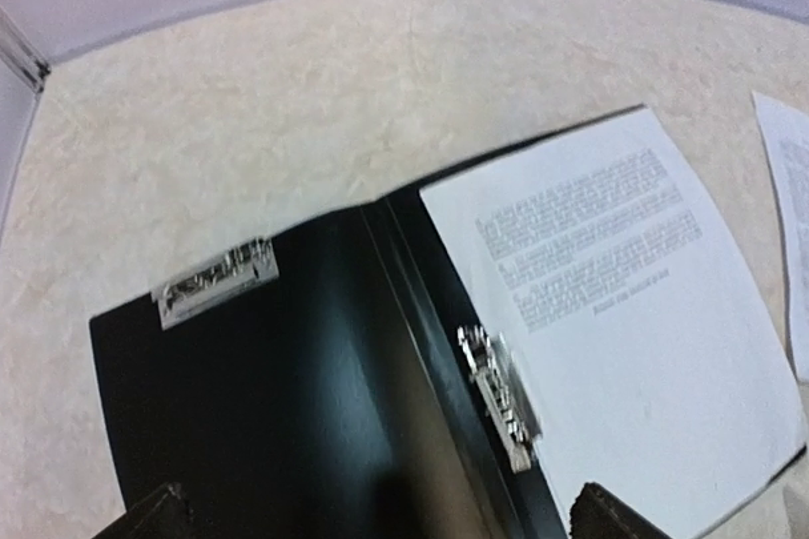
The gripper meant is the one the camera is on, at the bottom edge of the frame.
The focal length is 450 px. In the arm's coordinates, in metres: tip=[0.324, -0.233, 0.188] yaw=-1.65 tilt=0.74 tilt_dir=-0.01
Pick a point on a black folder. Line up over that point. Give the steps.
Black folder: at (293, 403)
Spot straight below the gripper: (399, 457)
Gap right in the picture ≈ -0.069 m
Gap up in the picture ≈ 0.034 m
Picture right, in the arm's axes = (cos(yaw), sin(yaw)) = (cos(-1.65), sin(-1.65)) = (-0.079, -0.997)
Picture up, in the arm's axes = (-sin(yaw), cos(yaw)) = (0.997, -0.079)
Move = gap right × picture right + gap up × picture up = -0.069 × (-0.079, -0.997) + 0.034 × (0.997, -0.079) = (0.039, 0.066) m
New position = tip + move = (0.324, -0.233) + (0.039, 0.066) = (0.363, -0.167) m
Length of the move = √(0.039² + 0.066²) = 0.077 m
Lined up before moving (within 0.02 m)? 0.077 ≥ 0.02, so no
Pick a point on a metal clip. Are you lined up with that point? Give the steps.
Metal clip: at (496, 379)
Spot straight below the gripper: (399, 457)
Gap right in the picture ≈ 0.062 m
Gap up in the picture ≈ 0.048 m
Picture right, in the arm's axes = (cos(yaw), sin(yaw)) = (cos(-1.65), sin(-1.65)) = (-0.079, -0.997)
Picture up, in the arm's axes = (-sin(yaw), cos(yaw)) = (0.997, -0.079)
Move = gap right × picture right + gap up × picture up = 0.062 × (-0.079, -0.997) + 0.048 × (0.997, -0.079) = (0.043, -0.066) m
New position = tip + move = (0.324, -0.233) + (0.043, -0.066) = (0.367, -0.299) m
Length of the move = √(0.043² + (-0.066)²) = 0.079 m
Lined up (within 0.02 m)? 0.079 ≥ 0.02, so no
